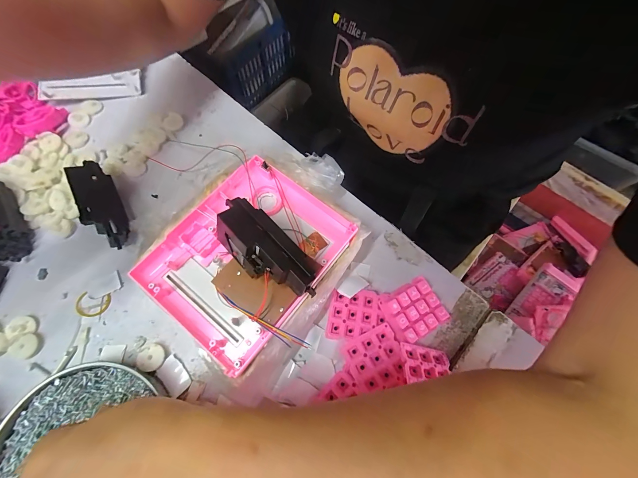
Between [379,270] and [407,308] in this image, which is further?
[379,270]

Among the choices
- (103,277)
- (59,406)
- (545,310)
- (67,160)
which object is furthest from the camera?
(545,310)

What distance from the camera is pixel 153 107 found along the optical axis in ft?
1.159

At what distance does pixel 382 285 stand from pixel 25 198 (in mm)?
401

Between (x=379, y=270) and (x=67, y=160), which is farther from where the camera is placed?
(x=67, y=160)

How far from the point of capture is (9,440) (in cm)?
21.2

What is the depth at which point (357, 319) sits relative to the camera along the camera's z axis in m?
0.258

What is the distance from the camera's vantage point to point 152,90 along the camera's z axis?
366 millimetres

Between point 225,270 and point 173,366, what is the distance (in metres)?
0.101

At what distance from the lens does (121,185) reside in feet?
1.017

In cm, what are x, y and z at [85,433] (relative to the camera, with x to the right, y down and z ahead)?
(-13.3, 11.1, 15.3)

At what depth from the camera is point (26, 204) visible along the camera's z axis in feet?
0.965

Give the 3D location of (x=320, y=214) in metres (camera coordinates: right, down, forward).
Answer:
(0.002, -0.024, 0.270)

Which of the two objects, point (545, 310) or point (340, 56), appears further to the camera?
point (545, 310)

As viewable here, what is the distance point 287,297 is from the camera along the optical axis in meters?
0.233

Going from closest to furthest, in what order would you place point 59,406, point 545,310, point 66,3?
point 66,3, point 59,406, point 545,310

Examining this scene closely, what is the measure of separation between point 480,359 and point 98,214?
39.6cm

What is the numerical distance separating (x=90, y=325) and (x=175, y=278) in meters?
0.101

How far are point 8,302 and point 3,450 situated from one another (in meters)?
0.133

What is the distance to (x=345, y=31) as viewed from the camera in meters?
0.215

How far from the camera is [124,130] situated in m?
0.342

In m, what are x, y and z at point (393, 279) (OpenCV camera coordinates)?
(0.077, 0.043, 0.280)

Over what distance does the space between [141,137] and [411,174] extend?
337 millimetres
